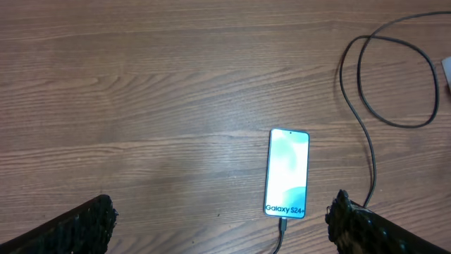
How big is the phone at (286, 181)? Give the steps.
Physical size ≈ 15.6 cm
Endpoints: (284, 216), (291, 131)
Size in pixels = √((291 - 284)² + (216 - 131)²) = 85 px
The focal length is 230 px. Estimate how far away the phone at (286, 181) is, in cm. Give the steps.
Depth = focal length × physical size / size in pixels = 230 × 15.6 / 85 = 42.2 cm
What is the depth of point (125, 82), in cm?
42.3
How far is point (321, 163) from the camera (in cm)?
43.8
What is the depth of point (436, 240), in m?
0.44
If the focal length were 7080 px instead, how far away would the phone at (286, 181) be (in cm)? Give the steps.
Depth = focal length × physical size / size in pixels = 7080 × 15.6 / 85 = 1299.4 cm
